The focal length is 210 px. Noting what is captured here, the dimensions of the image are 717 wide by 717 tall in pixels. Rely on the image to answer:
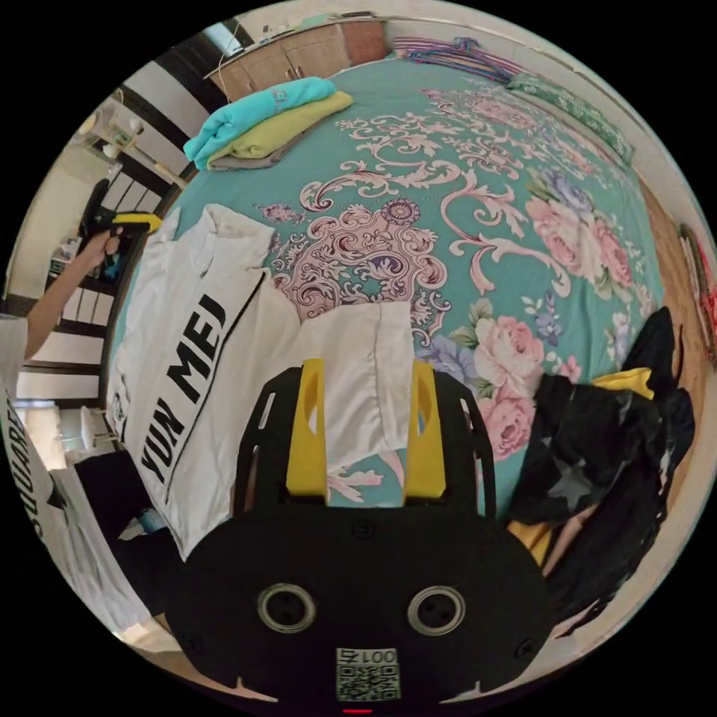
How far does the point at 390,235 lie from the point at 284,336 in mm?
197

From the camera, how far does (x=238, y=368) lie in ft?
0.907

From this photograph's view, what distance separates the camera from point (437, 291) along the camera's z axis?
237 mm

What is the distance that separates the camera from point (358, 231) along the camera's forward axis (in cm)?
26.1

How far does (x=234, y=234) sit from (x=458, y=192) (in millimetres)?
388

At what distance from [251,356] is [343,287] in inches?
6.31

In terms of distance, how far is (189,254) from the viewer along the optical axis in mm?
306

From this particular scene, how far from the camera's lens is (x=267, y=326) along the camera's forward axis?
0.884ft

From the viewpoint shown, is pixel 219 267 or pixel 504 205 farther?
pixel 219 267

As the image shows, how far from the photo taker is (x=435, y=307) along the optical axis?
0.237m

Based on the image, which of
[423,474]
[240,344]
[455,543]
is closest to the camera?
[455,543]

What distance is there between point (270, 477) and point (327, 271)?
0.856 feet

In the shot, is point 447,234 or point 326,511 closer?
point 326,511

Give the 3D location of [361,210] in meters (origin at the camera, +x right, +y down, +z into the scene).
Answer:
(0.002, -0.229, 0.262)

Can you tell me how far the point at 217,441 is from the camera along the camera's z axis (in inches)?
11.08

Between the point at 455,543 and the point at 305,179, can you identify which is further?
the point at 305,179

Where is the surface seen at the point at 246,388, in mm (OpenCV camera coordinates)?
(-162, 33, 273)

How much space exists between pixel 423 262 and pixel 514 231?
0.530ft

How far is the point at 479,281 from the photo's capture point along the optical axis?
0.749 feet

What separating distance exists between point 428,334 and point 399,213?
0.184m

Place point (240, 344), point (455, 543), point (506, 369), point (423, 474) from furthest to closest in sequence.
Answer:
point (240, 344), point (506, 369), point (423, 474), point (455, 543)

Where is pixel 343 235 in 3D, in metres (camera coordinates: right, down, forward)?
(-0.024, -0.183, 0.264)

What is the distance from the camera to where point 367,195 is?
26.3 centimetres
